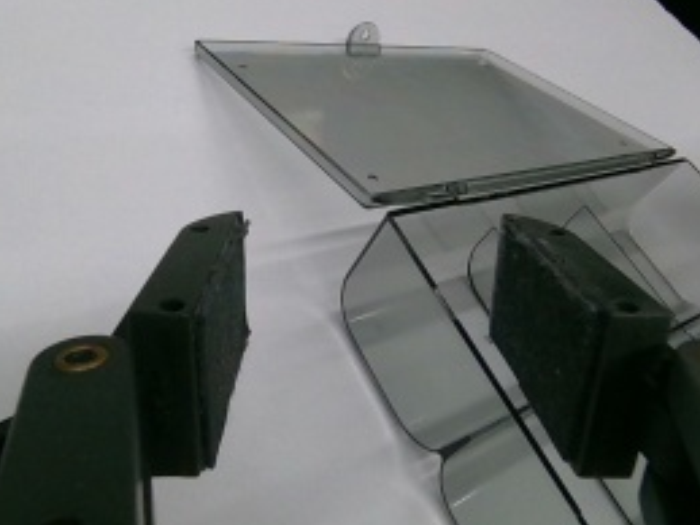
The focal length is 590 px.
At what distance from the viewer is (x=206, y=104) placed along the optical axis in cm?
22.7

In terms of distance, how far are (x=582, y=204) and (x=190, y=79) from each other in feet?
0.55

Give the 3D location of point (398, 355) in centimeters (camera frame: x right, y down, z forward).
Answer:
(1.4, 2.7, 16.9)

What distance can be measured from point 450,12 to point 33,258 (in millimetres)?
300

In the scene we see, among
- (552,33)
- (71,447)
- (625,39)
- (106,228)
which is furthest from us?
(625,39)

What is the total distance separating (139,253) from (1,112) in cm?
6.7

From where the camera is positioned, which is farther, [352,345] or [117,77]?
[117,77]

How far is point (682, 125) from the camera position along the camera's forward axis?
419 mm

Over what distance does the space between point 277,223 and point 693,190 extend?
0.621 ft

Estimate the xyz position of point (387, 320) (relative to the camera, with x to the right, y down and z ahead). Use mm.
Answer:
(11, 17, 170)

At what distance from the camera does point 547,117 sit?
28.3 cm

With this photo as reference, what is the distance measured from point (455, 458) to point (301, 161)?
0.414 ft

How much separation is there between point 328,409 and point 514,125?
0.16 metres

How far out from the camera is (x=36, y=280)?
0.517 ft

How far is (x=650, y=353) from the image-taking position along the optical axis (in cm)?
7.6

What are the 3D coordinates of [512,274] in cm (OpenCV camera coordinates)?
(2.8, 0.2, 10.3)

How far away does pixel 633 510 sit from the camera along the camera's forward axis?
0.20m

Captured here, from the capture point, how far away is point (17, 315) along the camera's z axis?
0.15m

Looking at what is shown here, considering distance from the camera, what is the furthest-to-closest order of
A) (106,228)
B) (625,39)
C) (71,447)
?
(625,39), (106,228), (71,447)

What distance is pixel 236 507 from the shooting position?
0.15 metres

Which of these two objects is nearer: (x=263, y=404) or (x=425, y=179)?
(x=263, y=404)

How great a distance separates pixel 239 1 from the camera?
0.28 meters

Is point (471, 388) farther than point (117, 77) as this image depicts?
No
